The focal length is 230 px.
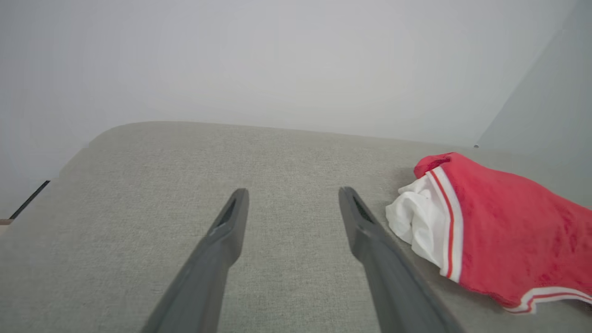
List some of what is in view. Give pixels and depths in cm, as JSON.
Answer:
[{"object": "garment", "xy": [499, 231], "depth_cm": 22.8}]

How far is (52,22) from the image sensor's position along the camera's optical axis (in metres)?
0.391

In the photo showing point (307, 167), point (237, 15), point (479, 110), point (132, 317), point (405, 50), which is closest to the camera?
point (132, 317)

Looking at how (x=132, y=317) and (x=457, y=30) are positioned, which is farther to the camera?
(x=457, y=30)

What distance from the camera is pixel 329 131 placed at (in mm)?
624

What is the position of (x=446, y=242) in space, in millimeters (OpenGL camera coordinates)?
(154, -85, -225)

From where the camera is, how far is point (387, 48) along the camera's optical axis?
520 mm

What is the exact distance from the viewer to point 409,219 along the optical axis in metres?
0.260

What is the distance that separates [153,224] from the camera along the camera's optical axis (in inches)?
9.67

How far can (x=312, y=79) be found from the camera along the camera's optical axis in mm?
535

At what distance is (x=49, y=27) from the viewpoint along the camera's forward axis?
39.4cm

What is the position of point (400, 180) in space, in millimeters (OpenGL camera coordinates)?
(166, -32, -353)

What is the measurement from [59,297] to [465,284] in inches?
14.35

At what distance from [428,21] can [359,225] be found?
2.000 ft

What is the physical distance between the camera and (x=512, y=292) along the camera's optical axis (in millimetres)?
203

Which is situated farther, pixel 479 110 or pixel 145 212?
pixel 479 110

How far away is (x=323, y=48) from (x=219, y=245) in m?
0.514

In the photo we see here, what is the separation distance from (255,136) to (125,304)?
29.4 centimetres
